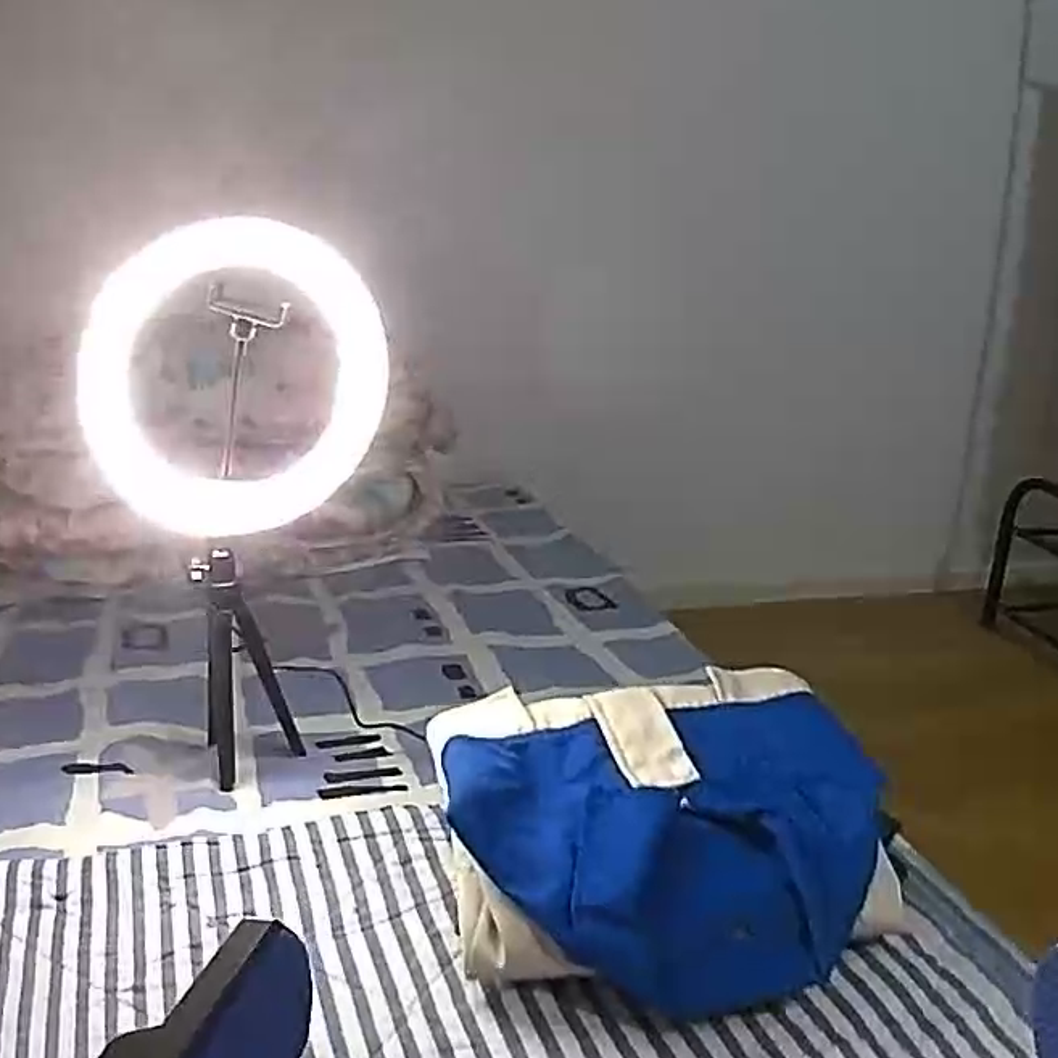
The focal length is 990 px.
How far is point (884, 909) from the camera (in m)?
0.728
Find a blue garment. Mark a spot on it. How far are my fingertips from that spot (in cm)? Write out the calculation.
Where the fingertips would meet: pixel (660, 932), depth: about 13.1 cm
Blue garment: pixel (715, 896), depth: about 67.7 cm
Ahead = object depth - fingertip depth = 67.7 - 13.1 = 54.6 cm
Right of the fingertips: about 3.8 cm
Down from the fingertips: about 12.0 cm
Distance = sqrt(ahead^2 + right^2 + down^2) = sqrt(54.6^2 + 3.8^2 + 12.0^2) = 56.0 cm
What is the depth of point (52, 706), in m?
0.948
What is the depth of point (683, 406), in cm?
210.3
